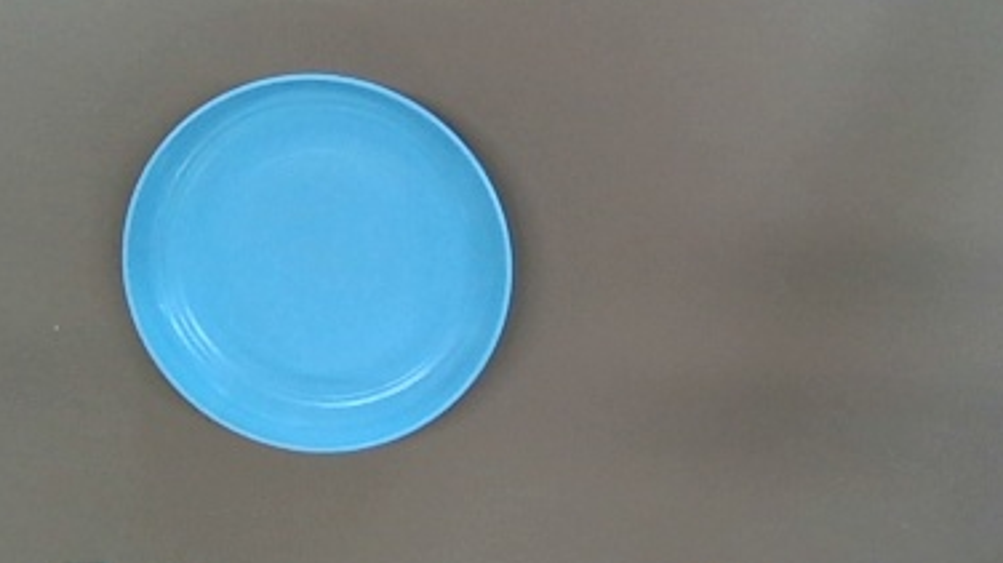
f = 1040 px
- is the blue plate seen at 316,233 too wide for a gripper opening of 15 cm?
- yes
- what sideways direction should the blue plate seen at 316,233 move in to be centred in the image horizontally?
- right
